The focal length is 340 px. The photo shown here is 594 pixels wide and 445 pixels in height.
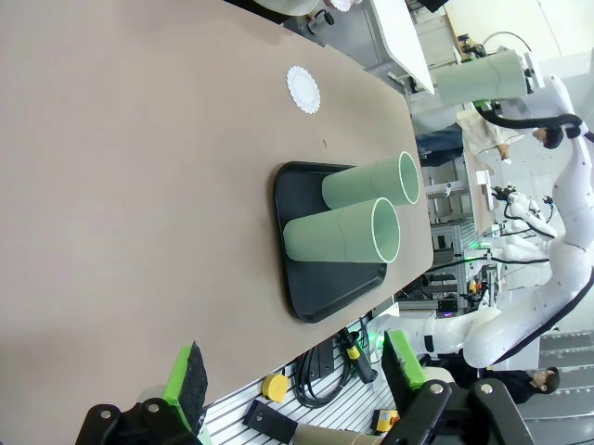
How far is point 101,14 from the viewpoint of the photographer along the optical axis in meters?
0.305

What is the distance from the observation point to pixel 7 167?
229 mm

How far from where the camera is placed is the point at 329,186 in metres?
0.587

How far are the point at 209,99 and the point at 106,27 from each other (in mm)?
176

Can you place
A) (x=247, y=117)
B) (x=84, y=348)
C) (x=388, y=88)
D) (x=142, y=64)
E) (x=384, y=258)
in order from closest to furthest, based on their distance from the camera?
(x=84, y=348), (x=142, y=64), (x=384, y=258), (x=247, y=117), (x=388, y=88)

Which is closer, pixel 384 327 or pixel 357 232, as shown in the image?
pixel 357 232

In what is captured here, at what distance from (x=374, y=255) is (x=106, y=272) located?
0.310m

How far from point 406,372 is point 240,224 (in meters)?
0.369

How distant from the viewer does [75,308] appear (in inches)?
10.71

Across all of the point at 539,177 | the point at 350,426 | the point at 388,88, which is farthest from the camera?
the point at 539,177

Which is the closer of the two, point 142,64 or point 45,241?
point 45,241

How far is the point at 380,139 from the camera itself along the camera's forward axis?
84.2cm

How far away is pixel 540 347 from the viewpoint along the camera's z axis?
414.7 cm

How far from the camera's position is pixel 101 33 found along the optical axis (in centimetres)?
30.7

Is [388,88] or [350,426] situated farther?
[388,88]

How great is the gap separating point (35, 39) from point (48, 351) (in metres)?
0.326

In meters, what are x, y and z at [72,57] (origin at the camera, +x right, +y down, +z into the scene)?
(-0.247, -0.185, 0.281)

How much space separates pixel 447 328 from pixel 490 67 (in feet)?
2.368

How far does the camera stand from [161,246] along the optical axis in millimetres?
357

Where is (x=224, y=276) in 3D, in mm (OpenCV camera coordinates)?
(-91, 67, 419)

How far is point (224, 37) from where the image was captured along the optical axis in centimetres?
46.0

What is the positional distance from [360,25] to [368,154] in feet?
4.505

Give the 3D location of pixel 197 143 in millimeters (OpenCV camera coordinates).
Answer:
(-126, -104, 409)
